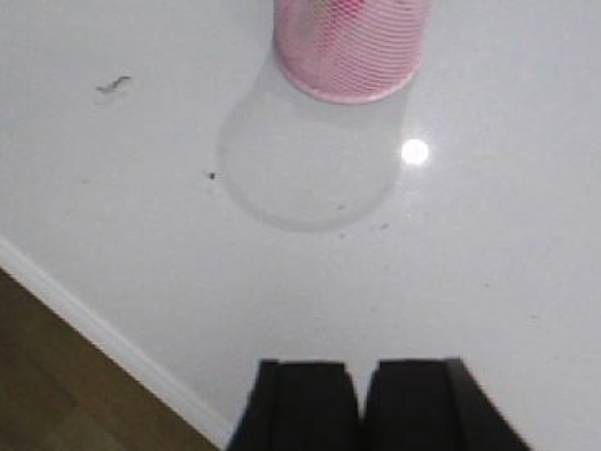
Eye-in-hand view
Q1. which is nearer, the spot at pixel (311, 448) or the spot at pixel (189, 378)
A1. the spot at pixel (311, 448)

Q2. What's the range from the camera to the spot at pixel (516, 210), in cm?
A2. 39.1 cm

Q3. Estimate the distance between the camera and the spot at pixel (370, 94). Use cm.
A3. 41.2 cm

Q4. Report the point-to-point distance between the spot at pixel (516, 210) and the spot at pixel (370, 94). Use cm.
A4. 9.5 cm

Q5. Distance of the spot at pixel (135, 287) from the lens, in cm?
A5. 37.1 cm

